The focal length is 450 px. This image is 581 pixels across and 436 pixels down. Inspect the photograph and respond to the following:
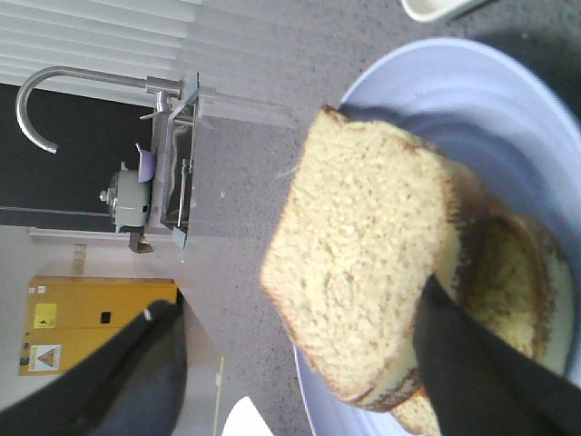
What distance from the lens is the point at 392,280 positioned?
0.553ft

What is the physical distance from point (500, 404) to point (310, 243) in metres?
0.151

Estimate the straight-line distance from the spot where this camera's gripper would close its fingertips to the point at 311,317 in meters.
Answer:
0.092

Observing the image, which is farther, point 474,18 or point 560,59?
point 474,18

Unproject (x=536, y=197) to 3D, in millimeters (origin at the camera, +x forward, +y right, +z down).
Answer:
(172, 95, -4)

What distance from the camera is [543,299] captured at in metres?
0.143

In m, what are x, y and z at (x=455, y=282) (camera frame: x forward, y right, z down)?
(0.155, 0.058, 0.026)

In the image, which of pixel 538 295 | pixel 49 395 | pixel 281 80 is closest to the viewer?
pixel 49 395

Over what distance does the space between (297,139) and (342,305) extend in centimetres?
22.9

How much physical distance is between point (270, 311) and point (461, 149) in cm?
25.9

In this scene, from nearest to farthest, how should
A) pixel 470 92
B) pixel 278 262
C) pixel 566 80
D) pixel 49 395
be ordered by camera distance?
pixel 49 395
pixel 566 80
pixel 470 92
pixel 278 262

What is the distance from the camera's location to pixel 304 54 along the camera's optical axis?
1.297ft

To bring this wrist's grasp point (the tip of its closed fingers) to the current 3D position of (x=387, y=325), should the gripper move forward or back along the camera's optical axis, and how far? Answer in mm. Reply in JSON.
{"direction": "forward", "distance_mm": 49}

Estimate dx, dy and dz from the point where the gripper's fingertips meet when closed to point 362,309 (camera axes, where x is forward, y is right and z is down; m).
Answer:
(0.063, 0.027, 0.009)

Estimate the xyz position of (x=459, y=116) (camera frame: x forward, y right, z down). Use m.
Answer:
(0.210, 0.080, -0.042)

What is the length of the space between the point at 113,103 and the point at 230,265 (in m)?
1.397

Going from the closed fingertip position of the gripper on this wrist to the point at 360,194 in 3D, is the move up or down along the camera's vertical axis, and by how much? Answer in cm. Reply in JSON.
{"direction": "up", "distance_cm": 3.8}

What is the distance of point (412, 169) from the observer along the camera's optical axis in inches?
6.91

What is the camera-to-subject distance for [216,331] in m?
0.592

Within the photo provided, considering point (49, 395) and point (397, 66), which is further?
point (397, 66)

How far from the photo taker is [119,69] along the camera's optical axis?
136.0 centimetres

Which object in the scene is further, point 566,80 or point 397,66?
point 397,66

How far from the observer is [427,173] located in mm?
169

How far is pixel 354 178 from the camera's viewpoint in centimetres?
20.7

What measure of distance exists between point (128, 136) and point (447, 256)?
1.785 meters

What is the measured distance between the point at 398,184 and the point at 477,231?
36 millimetres

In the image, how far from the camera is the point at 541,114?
6.14 inches
